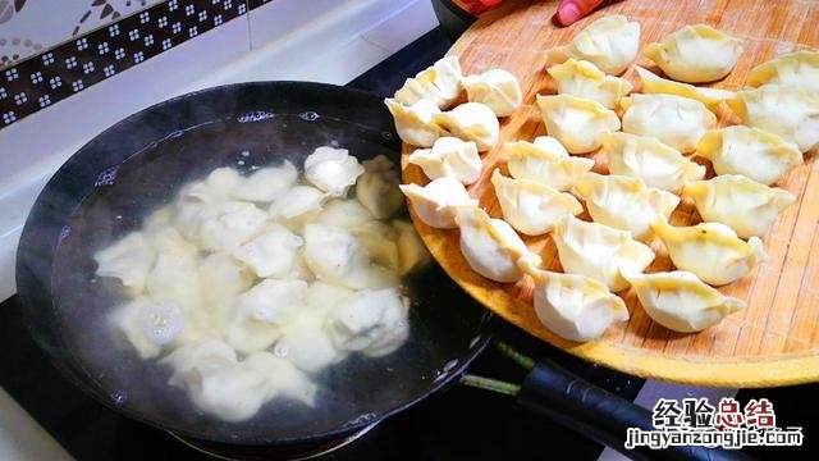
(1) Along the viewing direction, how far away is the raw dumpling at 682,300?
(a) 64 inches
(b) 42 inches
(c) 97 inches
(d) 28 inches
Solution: d
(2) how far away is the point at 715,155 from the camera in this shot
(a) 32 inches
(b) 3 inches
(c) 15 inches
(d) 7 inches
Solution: a
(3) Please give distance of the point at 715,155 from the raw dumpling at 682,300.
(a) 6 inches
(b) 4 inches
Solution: a
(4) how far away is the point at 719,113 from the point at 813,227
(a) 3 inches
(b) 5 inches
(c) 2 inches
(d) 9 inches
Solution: b
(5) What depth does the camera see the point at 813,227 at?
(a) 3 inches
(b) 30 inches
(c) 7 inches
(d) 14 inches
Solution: b
